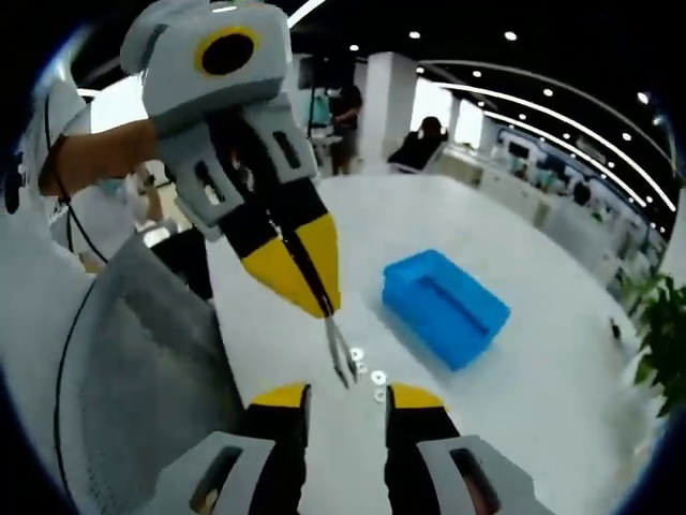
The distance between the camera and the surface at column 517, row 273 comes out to 44.0 centimeters.
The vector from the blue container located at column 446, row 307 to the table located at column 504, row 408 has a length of 18.4 centimeters.
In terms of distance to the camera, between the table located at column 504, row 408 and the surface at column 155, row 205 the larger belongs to the surface at column 155, row 205.
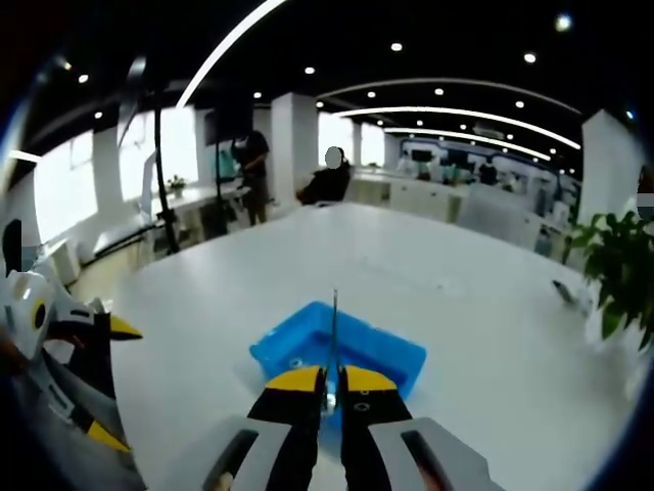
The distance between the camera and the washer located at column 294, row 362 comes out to 26.2 centimeters.
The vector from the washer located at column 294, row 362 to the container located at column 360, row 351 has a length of 8.9 centimeters.
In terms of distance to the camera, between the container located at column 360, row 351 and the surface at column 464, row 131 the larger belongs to the surface at column 464, row 131.
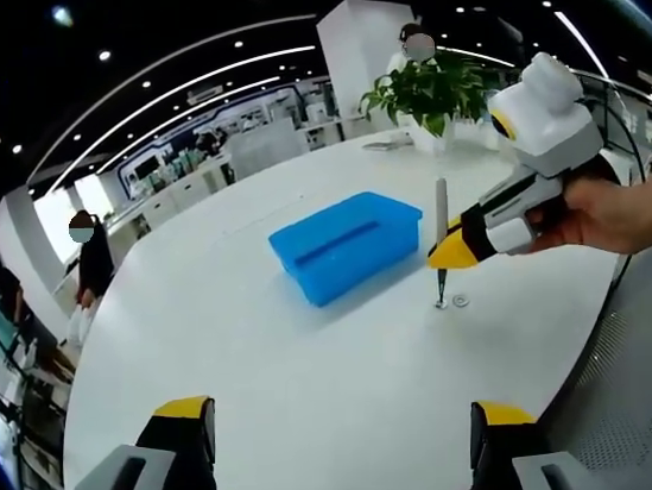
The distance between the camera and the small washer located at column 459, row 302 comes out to 22.7 centimeters.
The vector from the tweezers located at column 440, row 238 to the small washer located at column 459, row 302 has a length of 7.8 centimeters.
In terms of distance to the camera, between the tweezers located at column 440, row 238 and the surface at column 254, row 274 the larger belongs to the surface at column 254, row 274.
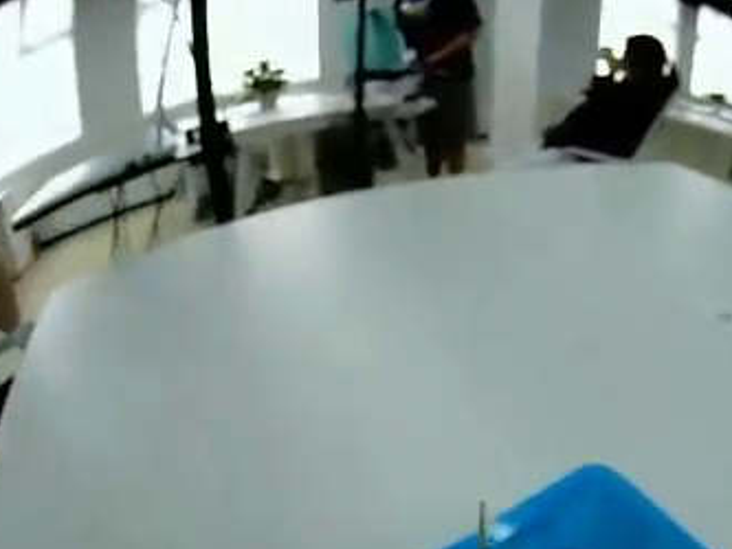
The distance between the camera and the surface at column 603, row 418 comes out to 23.3 centimeters.
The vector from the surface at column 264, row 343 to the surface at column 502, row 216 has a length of 33.1 centimeters.
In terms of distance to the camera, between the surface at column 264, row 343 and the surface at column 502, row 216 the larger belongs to the surface at column 502, row 216.
